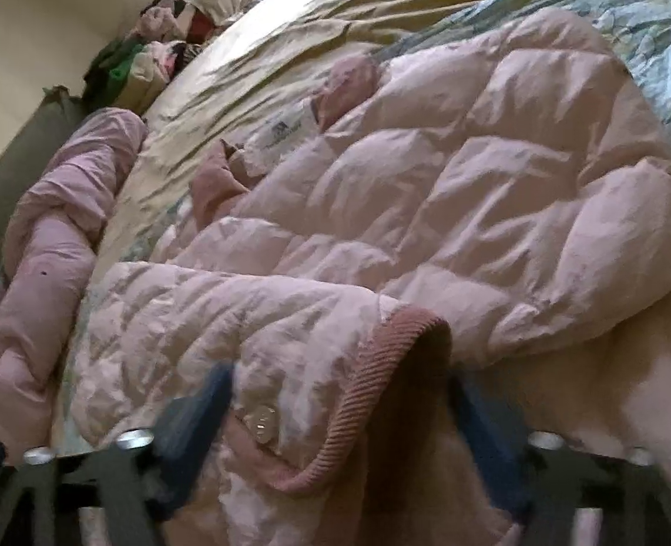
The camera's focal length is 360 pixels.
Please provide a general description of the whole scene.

A pale pink quilted garment with ribbed trim lies partly folded on a bed covered with rumpled fabric. A rolled or bunched length of pink fabric lies along the left side, and a pile of mixed-coloured cloth is visible in the background. Dark gripper parts appear along the lower edge of the view.

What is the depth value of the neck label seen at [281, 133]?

approx. 0.346 meters

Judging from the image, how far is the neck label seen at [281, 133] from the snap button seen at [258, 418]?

approx. 0.293 meters

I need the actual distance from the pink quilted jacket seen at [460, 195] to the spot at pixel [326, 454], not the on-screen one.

approx. 0.124 meters

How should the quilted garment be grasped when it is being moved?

Grip a broad fold of the fabric gently and lift slowly so that the padding and stitching are not strained.

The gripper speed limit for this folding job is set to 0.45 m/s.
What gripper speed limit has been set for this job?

0.45 m/s

